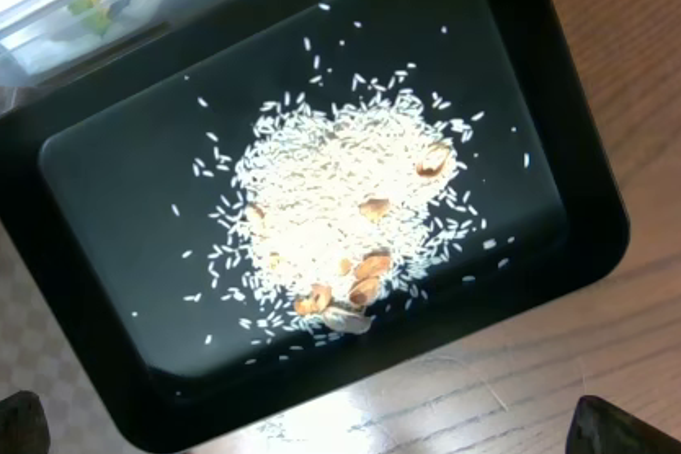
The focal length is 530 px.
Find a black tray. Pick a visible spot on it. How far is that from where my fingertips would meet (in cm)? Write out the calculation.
Where the fingertips would meet: pixel (299, 442), depth: about 9.5 cm
Black tray: pixel (85, 157), depth: about 28.3 cm
Forward = object depth - fingertip depth = 28.3 - 9.5 = 18.8 cm
Right of the fingertips: about -11.5 cm
Down from the fingertips: about -8.3 cm
Total distance = sqrt(forward^2 + right^2 + down^2) = sqrt(18.8^2 + (-11.5)^2 + (-8.3)^2) = 23.5 cm
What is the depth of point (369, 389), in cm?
30.7
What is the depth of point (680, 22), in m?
0.264
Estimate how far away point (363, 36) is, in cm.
26.7
